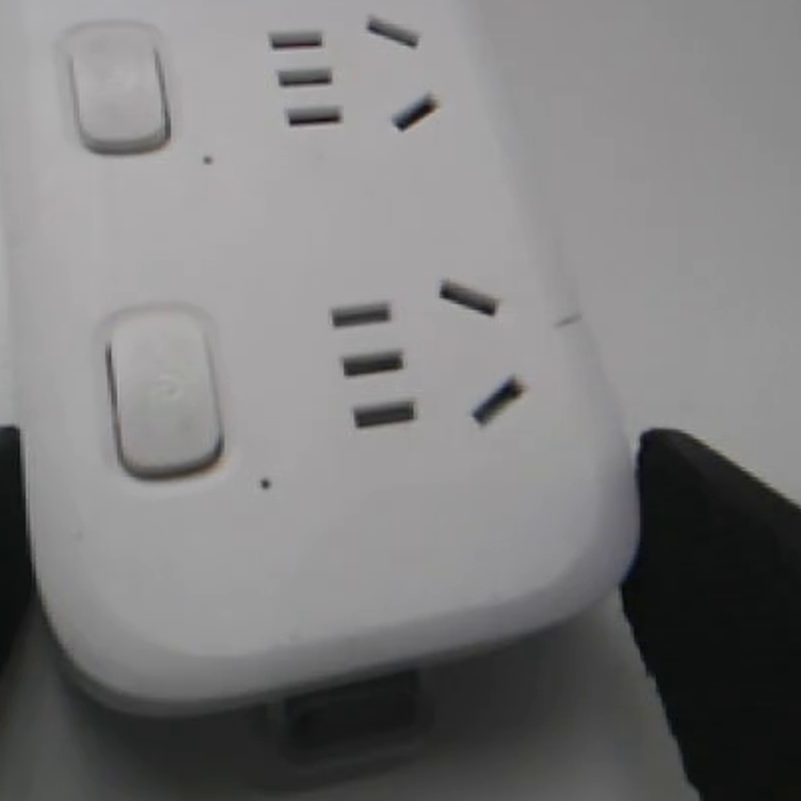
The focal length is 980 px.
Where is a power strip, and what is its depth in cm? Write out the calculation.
Pixel: (311, 203)
Edges: (10, 285), (550, 235)
Span in the image = √((550 - 10)² + (285 - 235)²) = 542 px
Real span ≈ 6.9 cm
Depth = focal length · real span / span in the image = 980 · 6.9 / 542 = 12.5 cm
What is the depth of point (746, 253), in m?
0.170
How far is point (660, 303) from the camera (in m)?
0.163
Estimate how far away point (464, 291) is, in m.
0.123
